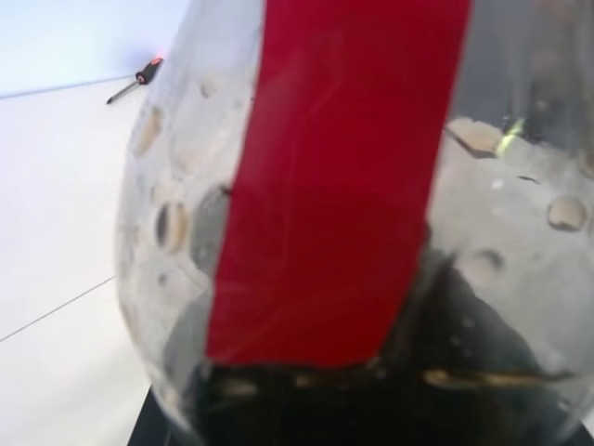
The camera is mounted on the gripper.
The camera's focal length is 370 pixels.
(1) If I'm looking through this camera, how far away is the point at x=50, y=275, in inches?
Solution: 9.5 in.
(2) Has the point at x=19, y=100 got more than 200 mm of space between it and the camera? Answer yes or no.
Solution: Yes.
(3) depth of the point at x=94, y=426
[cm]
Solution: 17.3 cm.
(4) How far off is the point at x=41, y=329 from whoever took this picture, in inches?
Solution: 8.2 in.
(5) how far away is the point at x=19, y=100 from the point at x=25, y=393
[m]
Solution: 0.428 m.
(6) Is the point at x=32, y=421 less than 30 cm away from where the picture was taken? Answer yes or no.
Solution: Yes.
